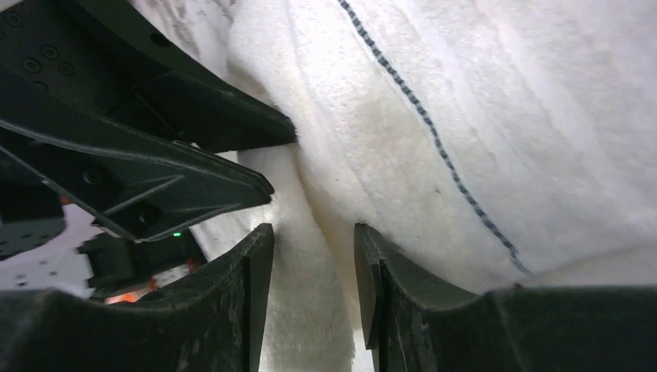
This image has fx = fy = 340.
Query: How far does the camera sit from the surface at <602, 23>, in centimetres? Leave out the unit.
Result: 7.0
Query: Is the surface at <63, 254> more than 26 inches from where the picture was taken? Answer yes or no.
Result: no
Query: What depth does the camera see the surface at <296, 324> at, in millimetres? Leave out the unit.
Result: 150
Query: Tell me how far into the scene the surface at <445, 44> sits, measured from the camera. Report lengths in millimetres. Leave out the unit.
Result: 94
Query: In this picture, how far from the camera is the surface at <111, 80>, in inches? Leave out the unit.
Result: 6.5
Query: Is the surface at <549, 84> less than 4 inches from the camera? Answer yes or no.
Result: yes
